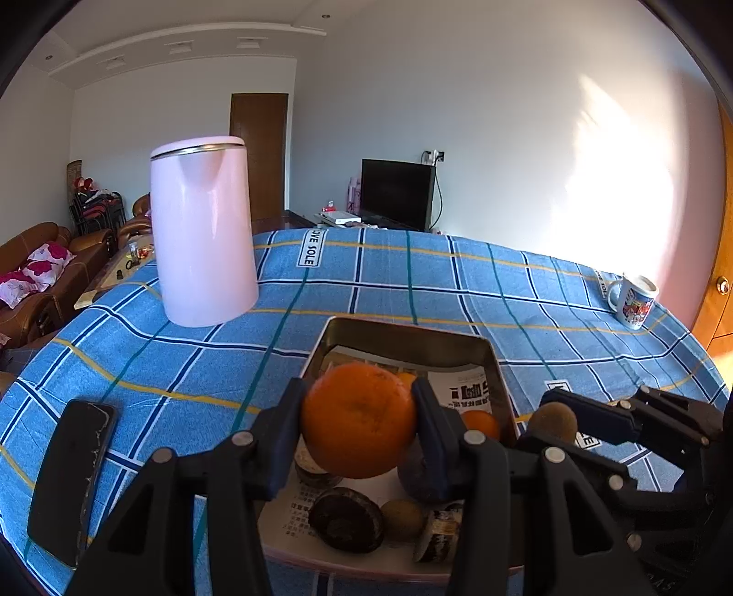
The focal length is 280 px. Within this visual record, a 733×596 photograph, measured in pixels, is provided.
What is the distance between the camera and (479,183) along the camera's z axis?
4.503ft

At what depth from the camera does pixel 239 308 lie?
32.4 centimetres

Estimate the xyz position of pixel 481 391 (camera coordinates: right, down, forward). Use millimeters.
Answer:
(109, 68, 224)

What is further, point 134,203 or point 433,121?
point 134,203

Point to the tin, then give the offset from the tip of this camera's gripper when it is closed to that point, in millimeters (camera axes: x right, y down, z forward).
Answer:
(493, 369), offset (113, 12, 81)

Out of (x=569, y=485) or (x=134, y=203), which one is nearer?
(x=569, y=485)

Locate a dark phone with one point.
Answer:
(73, 477)

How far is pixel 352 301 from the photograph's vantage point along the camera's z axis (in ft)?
1.208

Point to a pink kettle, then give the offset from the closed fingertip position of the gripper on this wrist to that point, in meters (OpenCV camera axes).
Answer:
[204, 229], offset (-0.164, -0.124, 0.126)

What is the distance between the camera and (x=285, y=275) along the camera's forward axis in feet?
1.351

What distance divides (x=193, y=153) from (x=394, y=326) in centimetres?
26.1

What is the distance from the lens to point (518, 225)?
1241 mm

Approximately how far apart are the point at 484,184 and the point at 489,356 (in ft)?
4.867

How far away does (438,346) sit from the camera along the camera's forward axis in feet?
0.821

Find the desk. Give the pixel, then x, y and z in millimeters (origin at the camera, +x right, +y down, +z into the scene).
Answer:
(412, 284), at (81, -43, 409)

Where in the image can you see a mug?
(635, 298)

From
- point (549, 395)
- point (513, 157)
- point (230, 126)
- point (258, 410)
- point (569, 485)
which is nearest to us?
point (569, 485)

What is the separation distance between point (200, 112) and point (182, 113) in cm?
27.4

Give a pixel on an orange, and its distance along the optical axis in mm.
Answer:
[358, 420], 89 mm

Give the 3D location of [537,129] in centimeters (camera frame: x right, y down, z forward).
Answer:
(88.3, -90.9, 95.0)

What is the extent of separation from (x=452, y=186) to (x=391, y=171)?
1.491 feet

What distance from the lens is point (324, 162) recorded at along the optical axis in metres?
2.899

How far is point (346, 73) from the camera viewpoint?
2.085 metres
